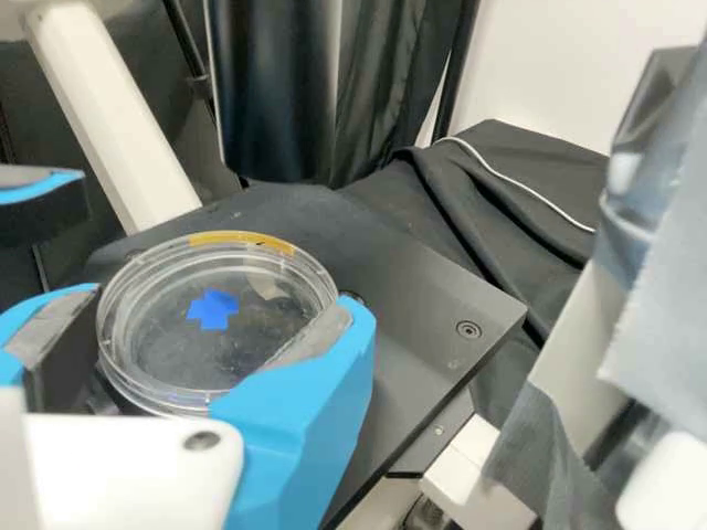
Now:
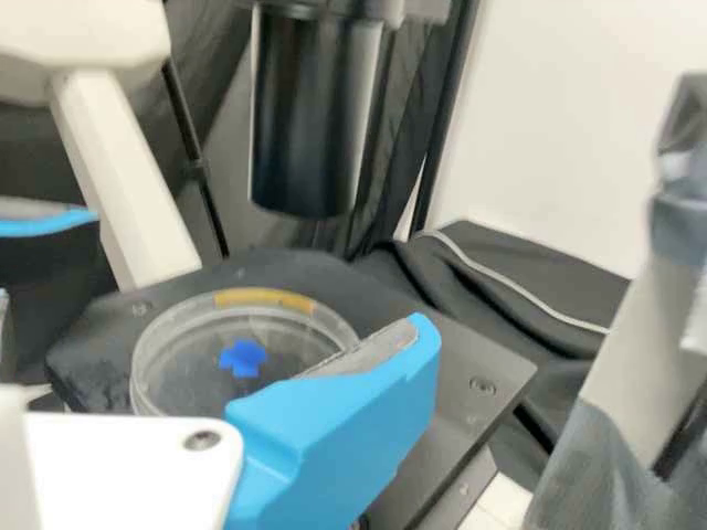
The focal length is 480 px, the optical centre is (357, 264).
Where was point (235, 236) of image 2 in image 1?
hidden
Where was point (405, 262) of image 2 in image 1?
[423, 172]
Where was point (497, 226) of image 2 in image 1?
[525, 127]
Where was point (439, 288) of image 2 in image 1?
[455, 200]
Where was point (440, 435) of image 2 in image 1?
[420, 381]
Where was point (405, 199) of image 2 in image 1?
[430, 99]
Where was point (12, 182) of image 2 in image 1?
[24, 102]
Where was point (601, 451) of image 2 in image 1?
[545, 428]
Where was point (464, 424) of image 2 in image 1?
[445, 370]
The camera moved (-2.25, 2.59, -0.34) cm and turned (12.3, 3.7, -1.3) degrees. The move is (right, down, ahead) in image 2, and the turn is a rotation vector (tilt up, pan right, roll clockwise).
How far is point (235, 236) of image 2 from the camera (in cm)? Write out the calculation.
Same point in image 1: hidden, so can't triangulate
Estimated depth ≈ 101.9 cm
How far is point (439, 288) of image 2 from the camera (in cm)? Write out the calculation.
Same point in image 1: (455, 200)
Lens distortion: small
With the camera's turn undone = (455, 200) rotated by (-12.3, -3.7, 1.3) degrees = (423, 306)
Disparity in y = 306 - 288 = 18 px
Pixels from centre = 306 - 264 = 42 px
Depth = (focal length × move down - pixels from centre × move ahead) / disparity = (480 × 2.59 - 42 × (-0.34)) / 18 = (1243.2 - (-14.28)) / 18 = 1257.48 / 18 = 69.9 cm
